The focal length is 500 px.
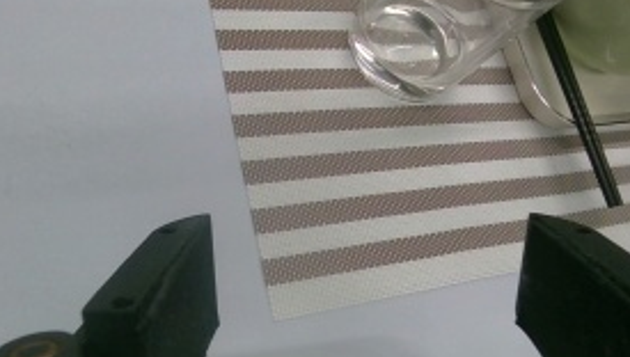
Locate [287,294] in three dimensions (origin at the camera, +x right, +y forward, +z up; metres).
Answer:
(-0.012, 0.207, -0.049)

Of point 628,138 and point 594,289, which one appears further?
point 628,138

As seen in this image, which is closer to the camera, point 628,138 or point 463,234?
point 463,234

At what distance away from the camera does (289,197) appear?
0.224 meters

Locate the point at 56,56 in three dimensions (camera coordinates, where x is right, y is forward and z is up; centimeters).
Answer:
(-11.0, 21.5, 5.2)

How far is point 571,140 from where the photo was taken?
28.9 centimetres

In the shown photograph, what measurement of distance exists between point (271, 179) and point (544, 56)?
183 millimetres

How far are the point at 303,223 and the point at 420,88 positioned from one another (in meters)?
0.096

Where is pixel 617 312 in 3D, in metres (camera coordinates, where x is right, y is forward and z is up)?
(0.046, 0.073, -0.020)

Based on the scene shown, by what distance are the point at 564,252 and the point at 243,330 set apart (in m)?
0.141

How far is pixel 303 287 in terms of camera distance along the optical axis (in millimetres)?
211

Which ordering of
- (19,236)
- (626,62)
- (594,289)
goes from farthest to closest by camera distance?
(626,62) > (19,236) > (594,289)

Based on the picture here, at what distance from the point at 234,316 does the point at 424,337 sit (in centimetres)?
8.6

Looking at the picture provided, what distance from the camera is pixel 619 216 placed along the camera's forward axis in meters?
0.280

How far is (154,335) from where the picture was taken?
0.230 ft

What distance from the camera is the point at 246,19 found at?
0.251 metres

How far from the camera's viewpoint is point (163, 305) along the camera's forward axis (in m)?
0.074

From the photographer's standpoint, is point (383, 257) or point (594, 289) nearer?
point (594, 289)

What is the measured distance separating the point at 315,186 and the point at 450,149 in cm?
7.9

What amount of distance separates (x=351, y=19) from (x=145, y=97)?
0.117 meters

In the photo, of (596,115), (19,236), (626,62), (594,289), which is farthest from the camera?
(596,115)

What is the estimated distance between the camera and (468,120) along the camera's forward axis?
0.271 m

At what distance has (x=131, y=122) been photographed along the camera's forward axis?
21.4 cm
